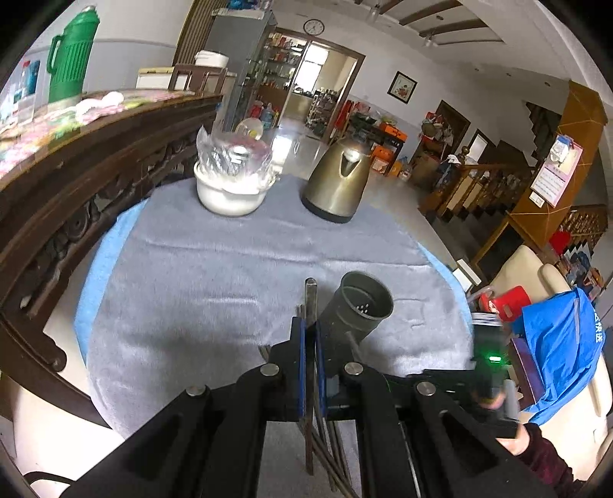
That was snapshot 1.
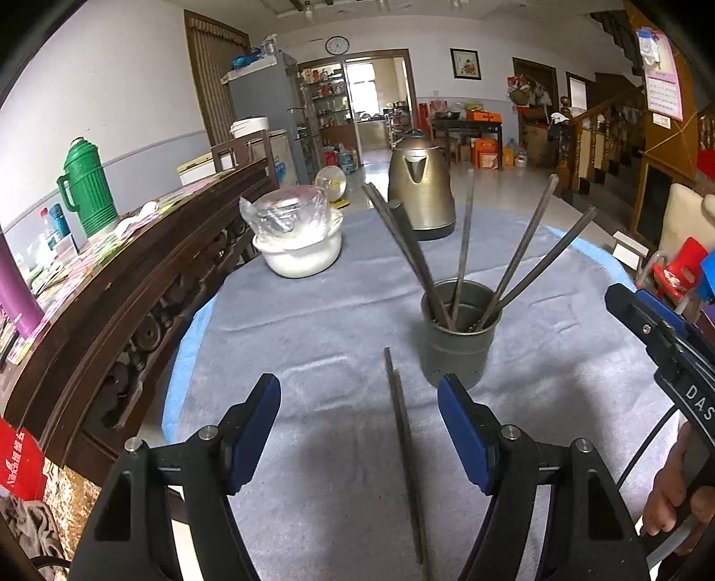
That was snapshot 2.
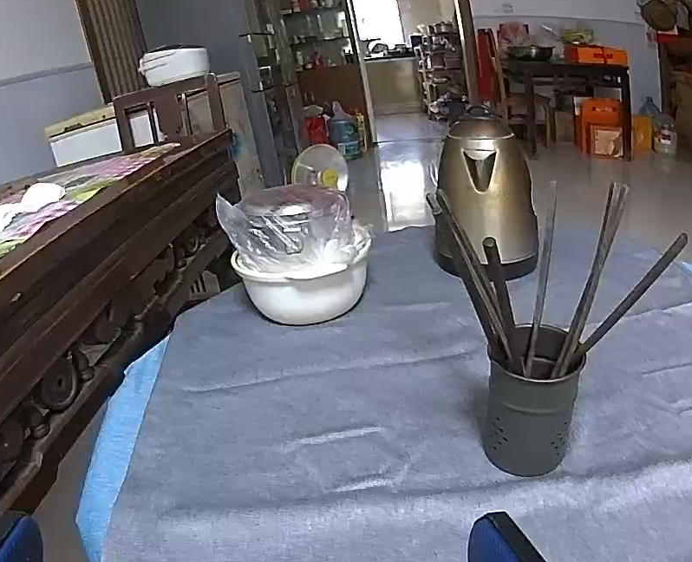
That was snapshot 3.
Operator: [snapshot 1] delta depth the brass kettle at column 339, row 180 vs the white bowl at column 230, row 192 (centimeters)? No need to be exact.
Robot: 14
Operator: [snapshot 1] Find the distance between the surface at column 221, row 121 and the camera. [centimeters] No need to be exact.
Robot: 204
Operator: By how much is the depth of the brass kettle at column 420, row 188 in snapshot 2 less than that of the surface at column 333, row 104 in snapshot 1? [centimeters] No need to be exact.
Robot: 348
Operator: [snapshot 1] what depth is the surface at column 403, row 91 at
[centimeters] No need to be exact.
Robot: 340
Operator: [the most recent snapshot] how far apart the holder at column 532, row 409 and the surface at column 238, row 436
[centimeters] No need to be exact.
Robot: 27
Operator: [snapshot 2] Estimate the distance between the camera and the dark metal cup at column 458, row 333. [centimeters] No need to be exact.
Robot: 22
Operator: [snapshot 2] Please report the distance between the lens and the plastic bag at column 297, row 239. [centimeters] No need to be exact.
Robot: 45
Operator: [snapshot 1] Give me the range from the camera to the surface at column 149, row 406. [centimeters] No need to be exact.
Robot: 19
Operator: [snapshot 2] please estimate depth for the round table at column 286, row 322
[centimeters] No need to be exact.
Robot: 42
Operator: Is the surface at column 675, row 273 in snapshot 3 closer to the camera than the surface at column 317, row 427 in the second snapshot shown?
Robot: nope
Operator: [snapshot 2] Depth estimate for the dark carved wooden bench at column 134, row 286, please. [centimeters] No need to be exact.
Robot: 33
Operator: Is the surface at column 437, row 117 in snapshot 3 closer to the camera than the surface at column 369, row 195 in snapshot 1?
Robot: nope
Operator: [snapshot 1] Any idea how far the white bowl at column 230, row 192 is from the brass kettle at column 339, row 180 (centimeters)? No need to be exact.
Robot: 28
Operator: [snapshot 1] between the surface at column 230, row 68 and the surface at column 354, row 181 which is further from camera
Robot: surface at column 230, row 68
